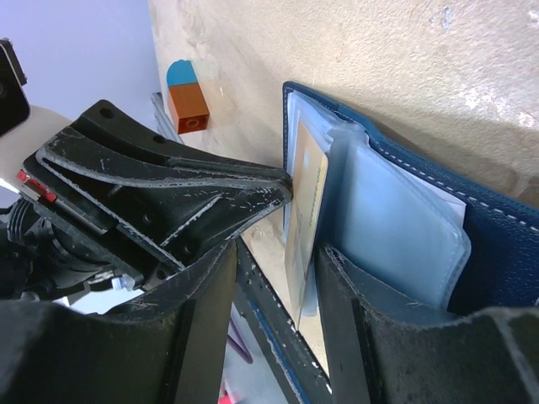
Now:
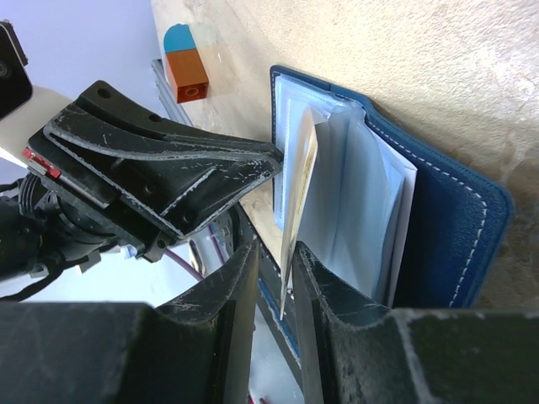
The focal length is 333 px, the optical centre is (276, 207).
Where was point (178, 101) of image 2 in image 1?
[179, 132]
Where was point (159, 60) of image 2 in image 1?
[159, 93]
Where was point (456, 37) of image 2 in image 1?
[457, 74]
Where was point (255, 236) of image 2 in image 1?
[254, 266]
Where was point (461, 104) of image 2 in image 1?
[463, 136]
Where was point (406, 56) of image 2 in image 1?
[409, 91]
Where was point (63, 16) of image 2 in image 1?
[68, 51]
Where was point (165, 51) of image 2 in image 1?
[167, 85]
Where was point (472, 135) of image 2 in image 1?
[475, 165]
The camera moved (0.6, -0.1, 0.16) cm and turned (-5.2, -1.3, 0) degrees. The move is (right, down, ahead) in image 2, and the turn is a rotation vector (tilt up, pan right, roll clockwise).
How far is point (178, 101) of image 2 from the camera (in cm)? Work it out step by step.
Same point in image 1: (179, 132)
Lens distortion: small
Without the rotation = (179, 132) rotated by (5.2, 1.3, 0) degrees = (185, 100)
Parallax in x = 185 - 178 = 7 px, too small to triangulate
Depth ≈ 33.4 cm
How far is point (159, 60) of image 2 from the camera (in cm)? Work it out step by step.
Same point in image 1: (159, 93)
Lens distortion: small
Without the rotation = (159, 93) rotated by (5.2, 1.3, 0) degrees = (163, 59)
Parallax in x = 163 - 159 = 4 px, too small to triangulate
Depth ≈ 57.1 cm
